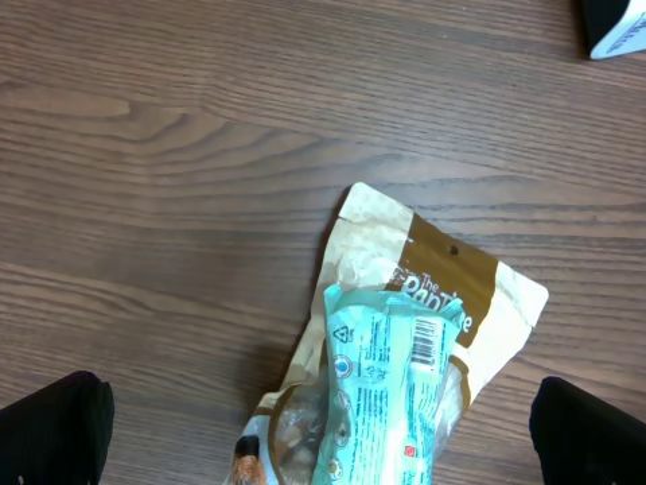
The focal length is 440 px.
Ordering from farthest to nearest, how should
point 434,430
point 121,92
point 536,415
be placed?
point 121,92, point 434,430, point 536,415

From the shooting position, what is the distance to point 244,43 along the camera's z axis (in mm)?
296

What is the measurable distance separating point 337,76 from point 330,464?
242mm

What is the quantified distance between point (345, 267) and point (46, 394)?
0.20 meters

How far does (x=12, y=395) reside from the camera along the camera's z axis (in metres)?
0.29

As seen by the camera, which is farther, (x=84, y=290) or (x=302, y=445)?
(x=84, y=290)

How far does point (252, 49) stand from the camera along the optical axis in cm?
29.6

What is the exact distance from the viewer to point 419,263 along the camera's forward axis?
265 mm

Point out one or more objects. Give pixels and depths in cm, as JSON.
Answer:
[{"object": "little barcode", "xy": [421, 342], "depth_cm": 24.3}]

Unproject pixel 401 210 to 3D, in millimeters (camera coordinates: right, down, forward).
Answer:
(50, -20, 279)

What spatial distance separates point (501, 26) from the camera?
30.0 centimetres

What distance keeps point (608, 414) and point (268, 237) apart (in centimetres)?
24.0

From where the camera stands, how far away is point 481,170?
11.77 inches

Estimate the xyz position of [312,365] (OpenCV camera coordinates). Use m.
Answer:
(-0.007, 0.083, 0.293)

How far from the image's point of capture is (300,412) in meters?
0.26

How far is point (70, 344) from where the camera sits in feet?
0.97

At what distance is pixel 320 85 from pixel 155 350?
21.3 cm

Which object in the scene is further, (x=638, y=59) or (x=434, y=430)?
(x=638, y=59)
